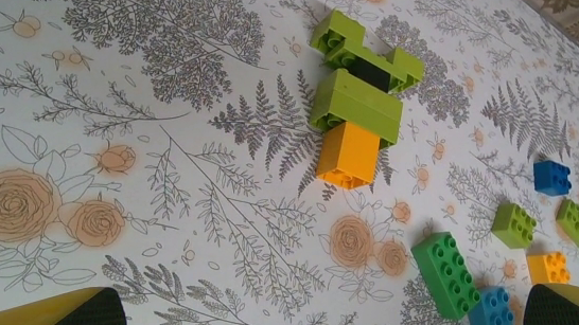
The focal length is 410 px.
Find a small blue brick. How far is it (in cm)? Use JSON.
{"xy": [551, 177], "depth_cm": 43.6}
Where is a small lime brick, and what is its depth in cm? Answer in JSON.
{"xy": [514, 223], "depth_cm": 38.2}
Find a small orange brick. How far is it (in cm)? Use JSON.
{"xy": [547, 267], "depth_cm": 39.7}
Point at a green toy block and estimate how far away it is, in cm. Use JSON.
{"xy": [358, 96], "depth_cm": 31.3}
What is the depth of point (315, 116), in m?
0.32
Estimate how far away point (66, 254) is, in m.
0.23
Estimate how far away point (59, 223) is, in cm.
22.7
